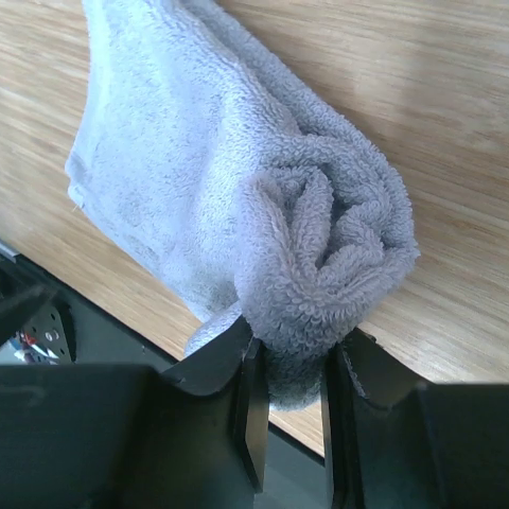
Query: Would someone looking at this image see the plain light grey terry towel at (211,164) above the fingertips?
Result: Yes
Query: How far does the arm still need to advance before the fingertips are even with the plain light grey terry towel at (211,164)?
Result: 3.8 centimeters
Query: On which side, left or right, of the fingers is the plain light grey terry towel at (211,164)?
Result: Left
